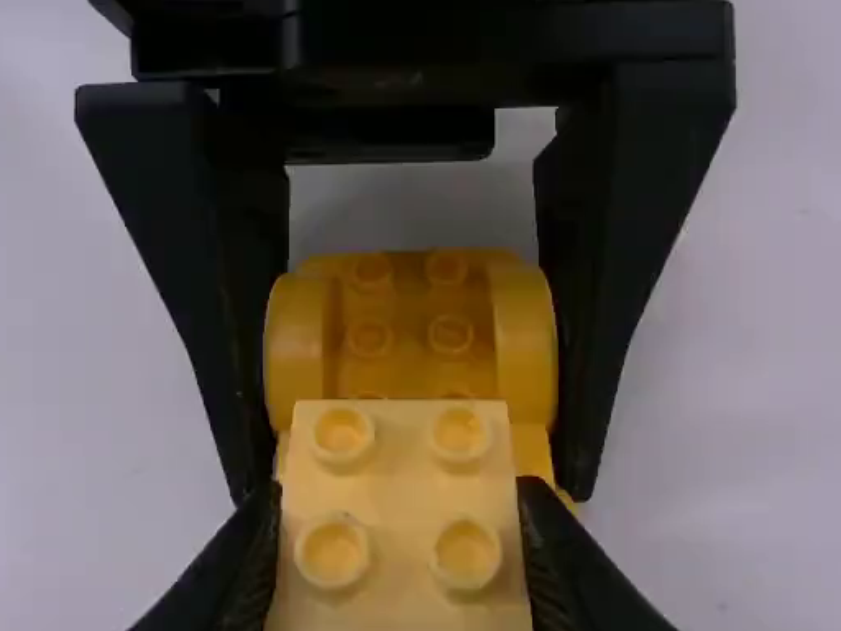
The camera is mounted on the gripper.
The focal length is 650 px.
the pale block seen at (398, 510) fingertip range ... 1.3 cm.
